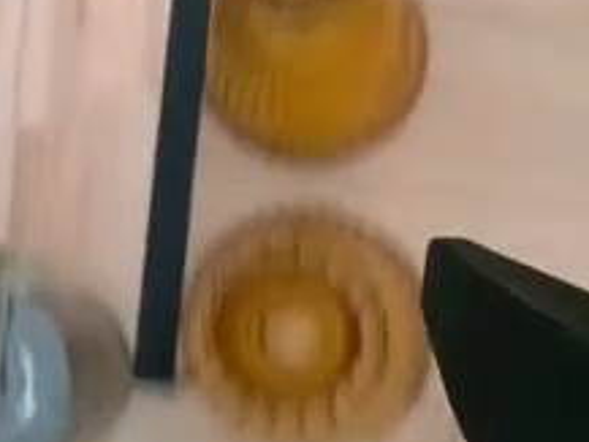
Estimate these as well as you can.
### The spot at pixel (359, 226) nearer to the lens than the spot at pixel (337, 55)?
nope

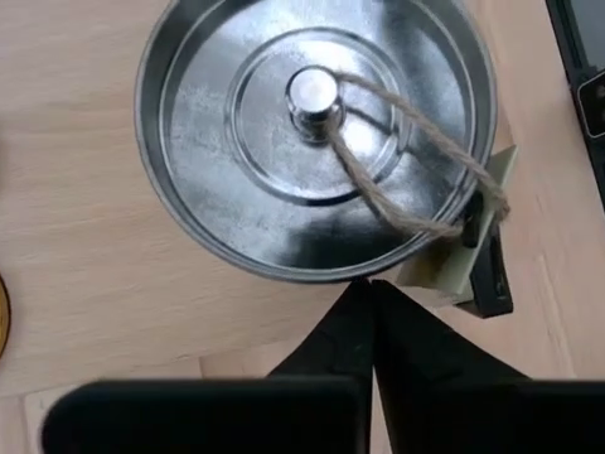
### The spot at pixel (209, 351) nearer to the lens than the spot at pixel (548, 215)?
yep

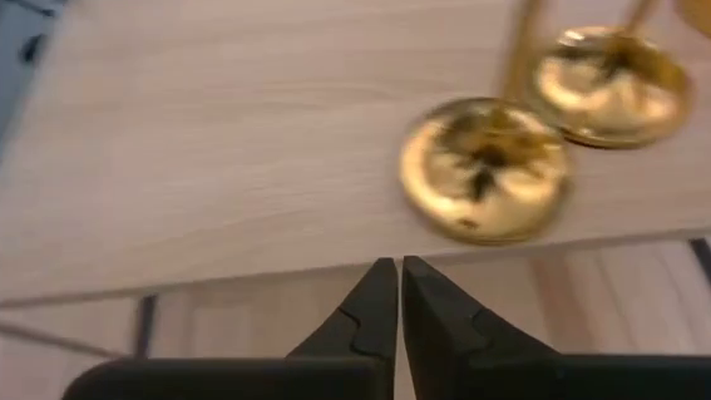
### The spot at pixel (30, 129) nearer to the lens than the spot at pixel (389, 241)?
nope

